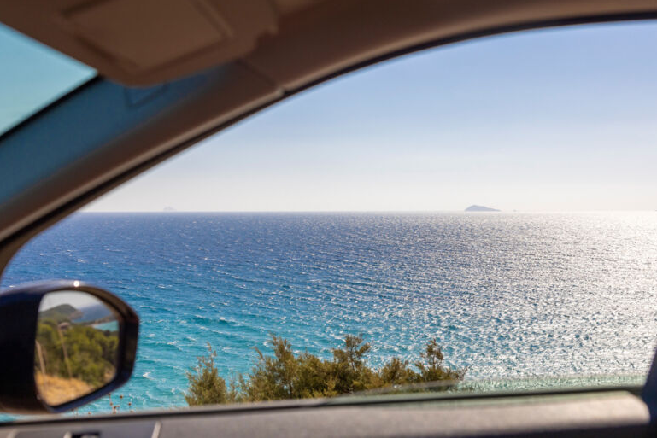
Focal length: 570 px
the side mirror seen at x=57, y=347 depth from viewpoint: 72.4 centimeters
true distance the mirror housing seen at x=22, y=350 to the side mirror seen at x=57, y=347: 4.2 centimeters
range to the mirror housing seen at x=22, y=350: 71.8 centimeters
